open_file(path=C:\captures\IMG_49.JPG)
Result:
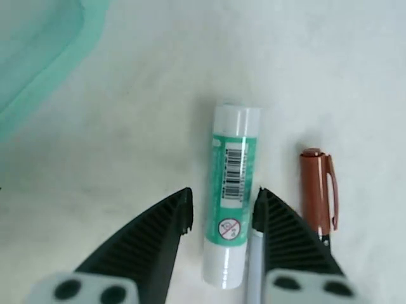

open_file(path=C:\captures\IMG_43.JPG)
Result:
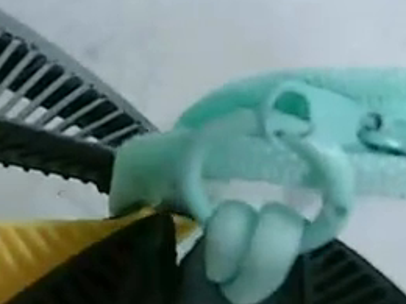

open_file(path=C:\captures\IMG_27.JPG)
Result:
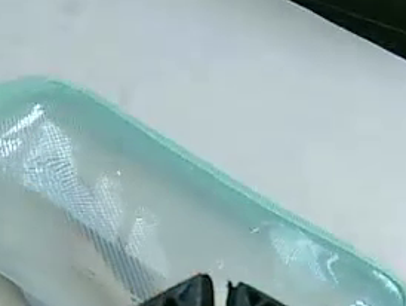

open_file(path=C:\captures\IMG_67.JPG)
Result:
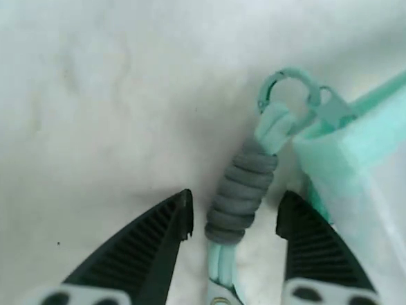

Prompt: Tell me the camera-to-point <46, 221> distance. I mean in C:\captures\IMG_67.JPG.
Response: Maybe 139 mm.

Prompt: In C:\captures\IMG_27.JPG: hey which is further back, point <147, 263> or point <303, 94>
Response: Point <303, 94>, by depth.

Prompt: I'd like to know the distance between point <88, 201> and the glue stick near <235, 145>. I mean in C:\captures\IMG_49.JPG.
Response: Somewhere around 81 mm.

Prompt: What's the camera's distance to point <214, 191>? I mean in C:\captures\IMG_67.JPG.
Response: Its depth is about 145 mm.

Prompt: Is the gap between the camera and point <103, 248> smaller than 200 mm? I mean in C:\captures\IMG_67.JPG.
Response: Yes.

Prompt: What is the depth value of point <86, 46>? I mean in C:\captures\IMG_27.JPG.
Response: Around 379 mm.

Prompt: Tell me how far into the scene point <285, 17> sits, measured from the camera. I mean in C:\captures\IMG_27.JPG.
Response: It's roughly 453 mm from the lens.

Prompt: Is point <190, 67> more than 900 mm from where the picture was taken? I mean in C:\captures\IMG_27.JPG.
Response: No.

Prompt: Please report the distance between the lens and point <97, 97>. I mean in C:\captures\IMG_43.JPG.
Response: Point <97, 97> sits about 167 mm away.

